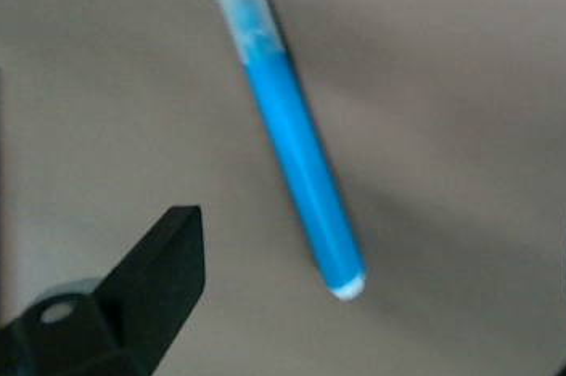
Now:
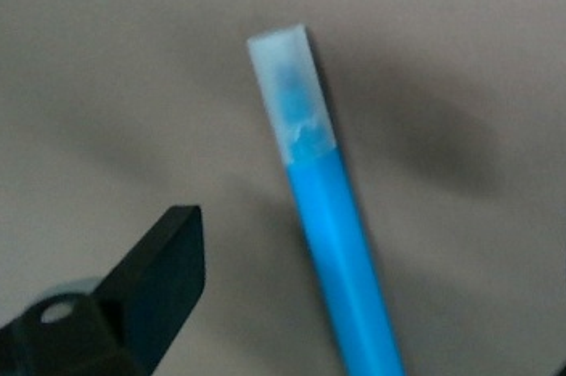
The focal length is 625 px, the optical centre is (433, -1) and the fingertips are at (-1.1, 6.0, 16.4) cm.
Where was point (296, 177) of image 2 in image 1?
[253, 74]
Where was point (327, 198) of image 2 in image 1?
[277, 90]
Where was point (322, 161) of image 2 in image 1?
[272, 61]
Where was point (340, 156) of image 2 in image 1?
[288, 60]
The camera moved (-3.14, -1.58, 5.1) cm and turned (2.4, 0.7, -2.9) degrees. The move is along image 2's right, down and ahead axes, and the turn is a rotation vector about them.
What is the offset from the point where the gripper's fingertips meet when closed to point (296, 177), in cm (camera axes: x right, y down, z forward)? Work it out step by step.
Same point in image 1: (253, 74)
Lens distortion: small
Without the rotation = (253, 74) rotated by (-2.4, -0.7, 2.9) degrees = (239, 92)
Shift in y = 92 - 177 = -85 px
Pixels from centre = 92 - (-1) = 93 px
Depth = (focal length * move down - pixels from centre * move ahead) / shift = (625 * (-1.58) - 93 * 5.1) / (-85) = (-987.5 - 474.3) / (-85) = -1461.8 / (-85) = 17.2 cm
Right of the camera = (x - centre x) * depth / focal length = (296 - 433) * 17.2 / 625 = -3.8 cm
Down from the camera = (y - centre y) * depth / focal length = (177 - (-1)) * 17.2 / 625 = 4.9 cm
From the fingertips = (right, down, depth) - fingertips = (-3.8, 4.9, 17.2) - (-1.1, 6.0, 16.4) = (-2.7, -1.1, 0.8) cm
Between the fingers? maybe
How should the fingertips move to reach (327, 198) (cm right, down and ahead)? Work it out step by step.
Same point in image 1: (277, 90)
Lens distortion: small
Without the rotation = (277, 90) rotated by (-2.4, -0.7, 2.9) degrees = (263, 109)
Shift in y = 109 - 198 = -89 px
Pixels from centre = 109 - (-1) = 110 px
Depth = (focal length * move down - pixels from centre * move ahead) / shift = (625 * (-1.58) - 110 * 5.1) / (-89) = (-987.5 - 561) / (-89) = -1548.5 / (-89) = 17.4 cm
Right of the camera = (x - centre x) * depth / focal length = (327 - 433) * 17.4 / 625 = -3.0 cm
Down from the camera = (y - centre y) * depth / focal length = (198 - (-1)) * 17.4 / 625 = 5.5 cm
From the fingertips = (right, down, depth) - fingertips = (-3.0, 5.5, 17.4) - (-1.1, 6.0, 16.4) = (-1.9, -0.5, 1.0) cm
Between the fingers? maybe
